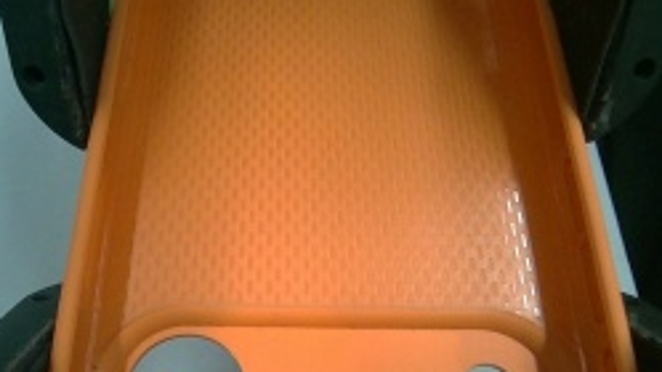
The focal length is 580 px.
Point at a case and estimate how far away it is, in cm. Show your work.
Position in the image: (336, 288)
Endpoints: (67, 273), (612, 273)
Apparent size = 612 - 67 = 545 px
Real size ≈ 7.3 cm
Depth = focal length * real size / apparent size = 580 * 7.3 / 545 = 7.8 cm
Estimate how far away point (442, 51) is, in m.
0.103
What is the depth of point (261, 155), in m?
0.093
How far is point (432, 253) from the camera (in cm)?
8.6
